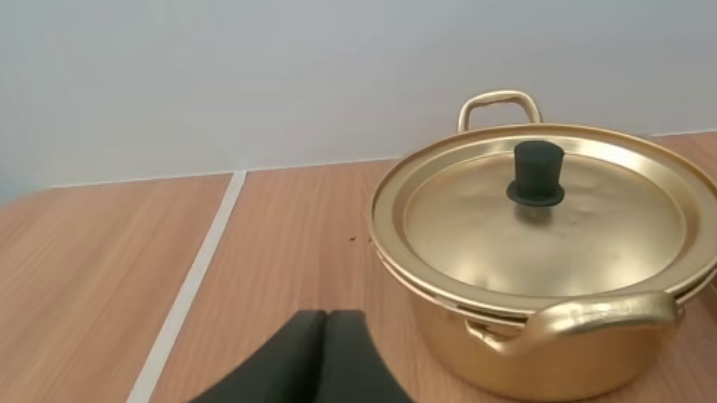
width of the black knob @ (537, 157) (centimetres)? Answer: 2.0 centimetres
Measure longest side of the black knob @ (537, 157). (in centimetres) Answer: 3.1 centimetres
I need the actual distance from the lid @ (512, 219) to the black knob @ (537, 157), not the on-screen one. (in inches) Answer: 1.2 inches
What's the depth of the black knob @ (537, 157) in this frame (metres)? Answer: 0.265 metres
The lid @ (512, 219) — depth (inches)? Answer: 10.3 inches
